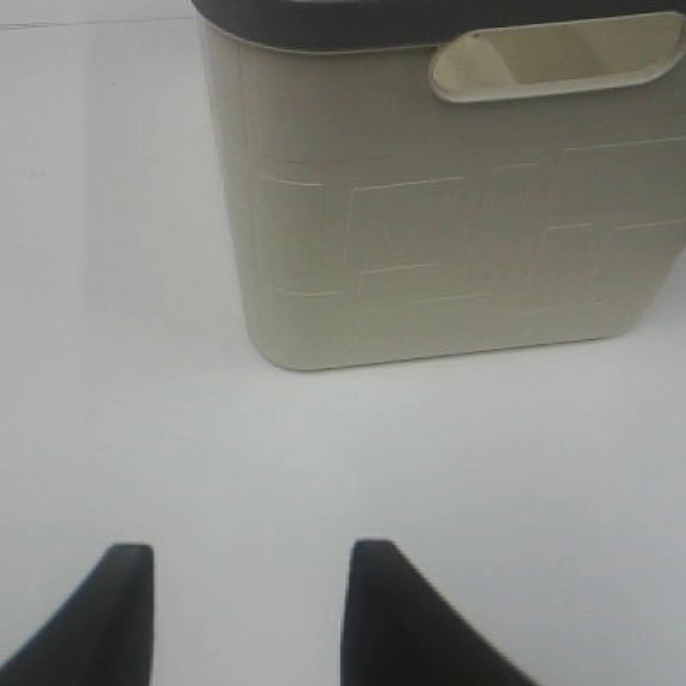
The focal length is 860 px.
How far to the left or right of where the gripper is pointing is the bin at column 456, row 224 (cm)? 9.3 cm to the right, approximately.
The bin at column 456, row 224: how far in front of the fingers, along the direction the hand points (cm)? Roughly 25.7 cm.
